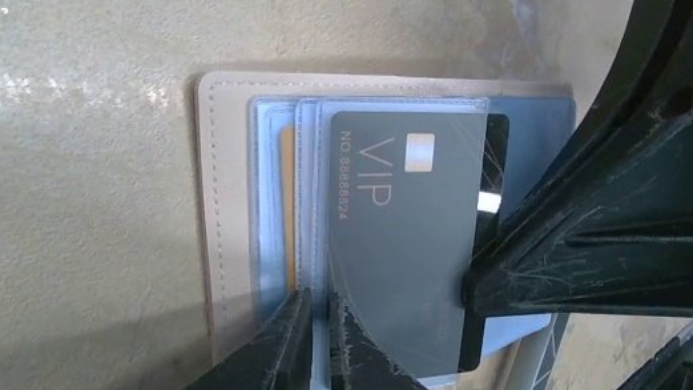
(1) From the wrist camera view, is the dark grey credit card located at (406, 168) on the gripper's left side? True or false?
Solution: false
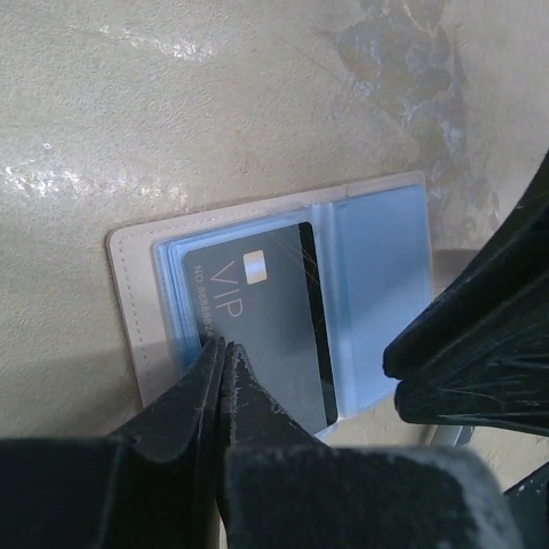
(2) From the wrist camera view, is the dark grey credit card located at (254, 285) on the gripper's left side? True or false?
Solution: false
